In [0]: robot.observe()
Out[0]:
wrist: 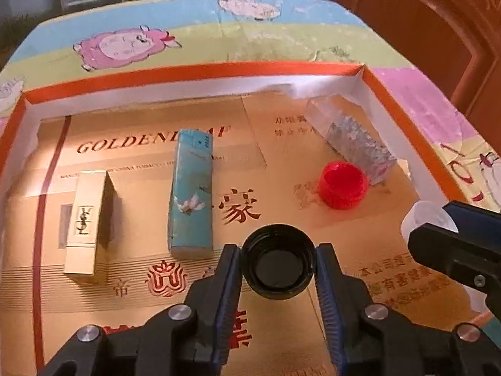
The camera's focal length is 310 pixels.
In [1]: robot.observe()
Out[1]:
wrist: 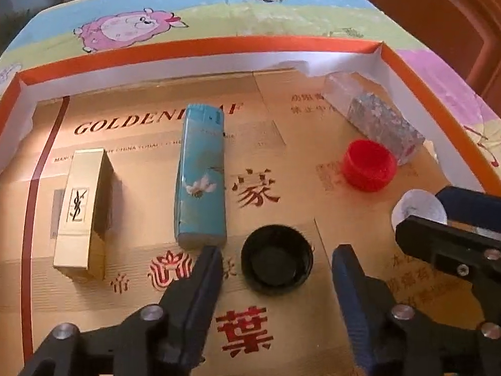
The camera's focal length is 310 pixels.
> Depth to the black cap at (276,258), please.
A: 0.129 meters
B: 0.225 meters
A
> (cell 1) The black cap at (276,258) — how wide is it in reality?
0.031 meters.
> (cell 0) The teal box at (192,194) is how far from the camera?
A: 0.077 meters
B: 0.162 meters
B
